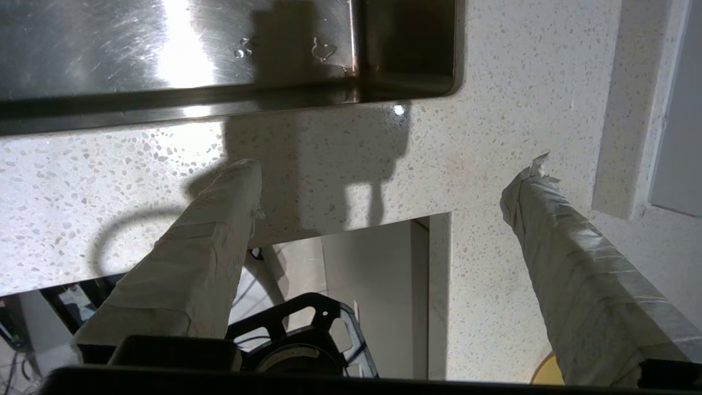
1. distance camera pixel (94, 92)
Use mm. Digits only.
389
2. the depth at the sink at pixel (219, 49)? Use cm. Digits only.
41.5
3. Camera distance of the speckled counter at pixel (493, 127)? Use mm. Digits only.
301
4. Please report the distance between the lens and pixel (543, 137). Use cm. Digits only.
32.0
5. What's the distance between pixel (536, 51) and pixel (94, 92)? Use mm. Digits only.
451
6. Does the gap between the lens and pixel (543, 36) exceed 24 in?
No.
